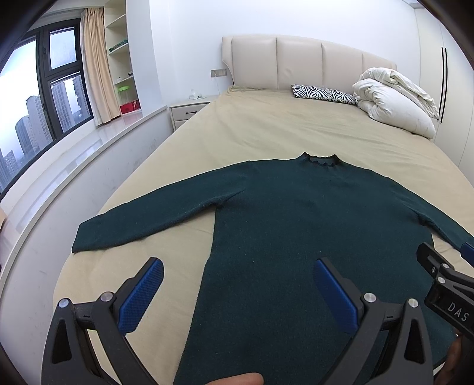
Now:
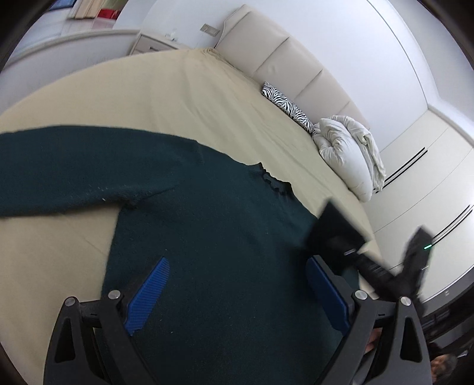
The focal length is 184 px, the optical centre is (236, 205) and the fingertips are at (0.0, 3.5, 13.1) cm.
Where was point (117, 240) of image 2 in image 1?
[217, 225]
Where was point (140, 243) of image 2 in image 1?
[230, 220]
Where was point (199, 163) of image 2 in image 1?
[257, 172]
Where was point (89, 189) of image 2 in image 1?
[193, 205]
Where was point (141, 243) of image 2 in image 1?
[231, 220]
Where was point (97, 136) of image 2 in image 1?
[186, 183]
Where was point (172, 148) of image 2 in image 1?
[235, 172]
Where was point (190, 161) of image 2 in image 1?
[250, 174]
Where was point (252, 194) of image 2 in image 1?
[302, 175]
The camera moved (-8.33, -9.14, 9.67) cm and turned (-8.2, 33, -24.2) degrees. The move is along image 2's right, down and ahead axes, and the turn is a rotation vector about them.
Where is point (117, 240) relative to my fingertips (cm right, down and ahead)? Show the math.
In image 1: (217, 225)
Lens distortion: too large to triangulate
Depth by eye: about 14.8 cm
Right of the camera: about -11.4 cm
Down from the camera: about 3.4 cm
From the fingertips = (right, down, depth) - fingertips = (-11.4, 3.4, 14.8) - (0.0, 3.5, 13.1) = (-11.4, -0.1, 1.7) cm
Would the fingertips close on that exact spot? no
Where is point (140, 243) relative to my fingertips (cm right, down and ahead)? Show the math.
In image 1: (230, 220)
Lens distortion: significant, but it mostly cancels in the depth
With the camera's turn undone = (230, 220) rotated by (8.2, -33, 24.2) degrees = (110, 163)
Disparity in y = 163 - 243 = -80 px
Pixels from centre = 163 - 205 = -42 px
Depth = (focal length * move down - pixels from centre * move ahead) / disparity = (184 * (-9.14) - (-42) * 9.67) / (-80) = (-1681.76 - (-406.14)) / (-80) = -1275.62 / (-80) = 15.9 cm
Right of the camera: about -9.3 cm
Down from the camera: about 3.7 cm
From the fingertips = (right, down, depth) - fingertips = (-9.3, 3.7, 15.9) - (0.0, 3.5, 13.1) = (-9.3, 0.2, 2.8) cm
Would the fingertips close on that exact spot? no
